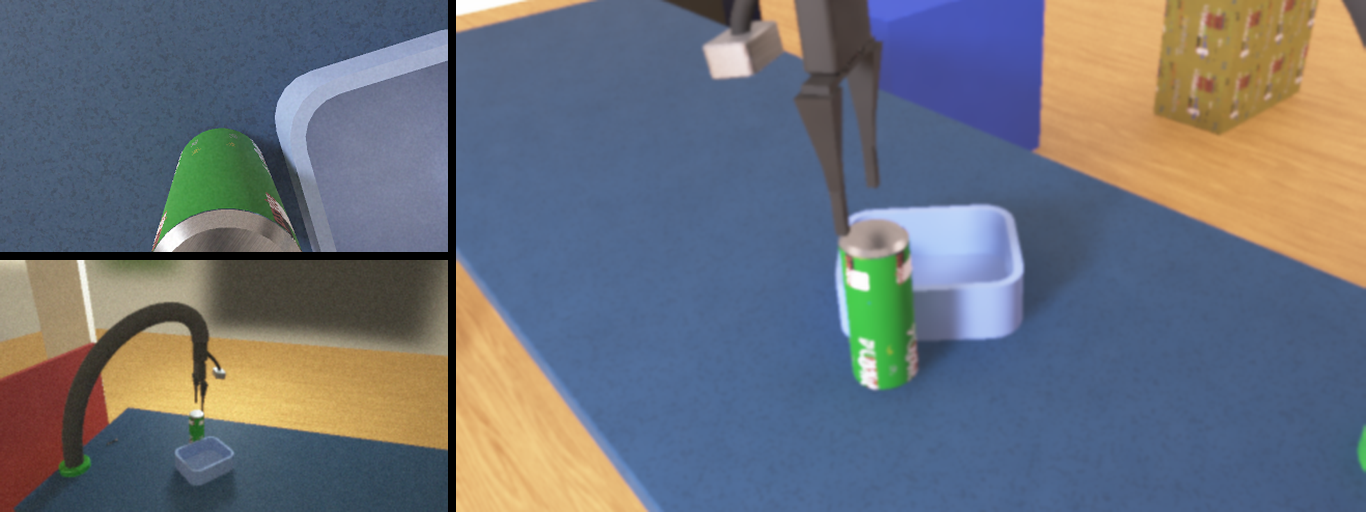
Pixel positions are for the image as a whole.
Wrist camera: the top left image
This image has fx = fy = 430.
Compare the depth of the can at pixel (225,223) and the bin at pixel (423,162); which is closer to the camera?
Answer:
the can
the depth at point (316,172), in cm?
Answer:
26.6 cm
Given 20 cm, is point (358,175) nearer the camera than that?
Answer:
no
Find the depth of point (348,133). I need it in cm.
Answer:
26.2 cm
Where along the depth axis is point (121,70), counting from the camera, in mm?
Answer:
255 mm
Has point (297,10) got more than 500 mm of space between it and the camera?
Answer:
no
